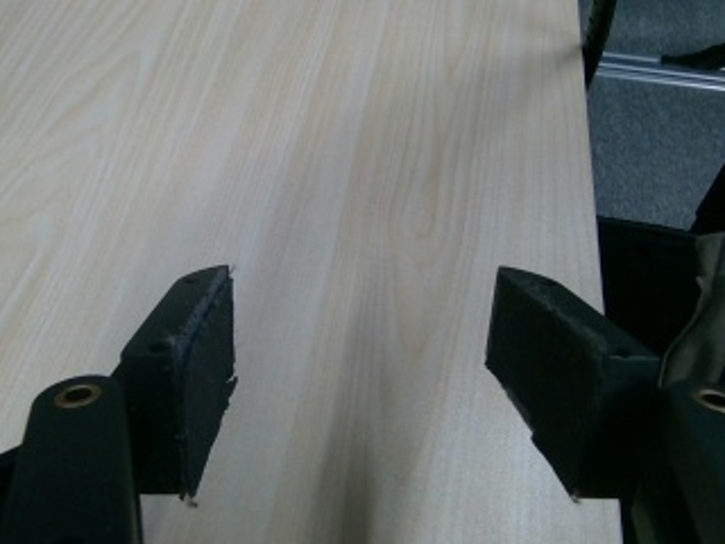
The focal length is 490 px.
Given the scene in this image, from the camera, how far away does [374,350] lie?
7.10 inches

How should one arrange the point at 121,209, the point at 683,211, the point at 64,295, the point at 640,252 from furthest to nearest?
the point at 683,211, the point at 640,252, the point at 121,209, the point at 64,295

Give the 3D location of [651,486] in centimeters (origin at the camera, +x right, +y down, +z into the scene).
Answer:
(4.0, 3.0, 7.2)

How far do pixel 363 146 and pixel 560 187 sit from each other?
89 millimetres

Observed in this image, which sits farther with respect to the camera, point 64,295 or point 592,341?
point 64,295

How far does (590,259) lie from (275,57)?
0.18 m

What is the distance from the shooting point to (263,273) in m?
0.19

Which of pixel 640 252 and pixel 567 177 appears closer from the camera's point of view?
pixel 567 177

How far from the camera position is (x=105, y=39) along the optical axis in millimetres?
263

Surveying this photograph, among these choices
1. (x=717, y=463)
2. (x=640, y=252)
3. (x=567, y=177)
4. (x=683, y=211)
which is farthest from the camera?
(x=683, y=211)

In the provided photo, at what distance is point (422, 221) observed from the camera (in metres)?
0.21

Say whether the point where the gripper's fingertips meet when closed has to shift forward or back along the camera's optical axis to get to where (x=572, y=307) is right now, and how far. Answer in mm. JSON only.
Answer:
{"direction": "back", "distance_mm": 27}

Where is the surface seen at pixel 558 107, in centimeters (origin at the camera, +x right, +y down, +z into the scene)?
(9.5, -8.0, 24.8)

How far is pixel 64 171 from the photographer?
21.5 cm

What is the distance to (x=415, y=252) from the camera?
0.20m

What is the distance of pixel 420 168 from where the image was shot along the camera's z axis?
0.23 metres

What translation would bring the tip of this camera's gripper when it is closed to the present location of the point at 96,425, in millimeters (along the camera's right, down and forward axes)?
(-34, 13, -54)

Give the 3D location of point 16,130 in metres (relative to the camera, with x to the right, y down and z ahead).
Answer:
(-0.171, -0.070, 0.226)

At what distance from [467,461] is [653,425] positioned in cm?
9.9

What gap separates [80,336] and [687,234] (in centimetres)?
47.5

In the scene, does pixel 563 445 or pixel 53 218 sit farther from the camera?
pixel 53 218

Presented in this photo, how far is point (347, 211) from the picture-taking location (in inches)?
8.31

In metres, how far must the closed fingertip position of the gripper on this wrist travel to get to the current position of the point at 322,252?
0.09

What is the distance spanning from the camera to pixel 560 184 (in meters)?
0.22

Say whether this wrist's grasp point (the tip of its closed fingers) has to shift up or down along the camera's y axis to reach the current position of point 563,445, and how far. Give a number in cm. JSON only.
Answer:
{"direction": "down", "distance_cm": 2.1}

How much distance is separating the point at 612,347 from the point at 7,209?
0.23 meters

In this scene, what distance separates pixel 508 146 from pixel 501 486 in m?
0.15
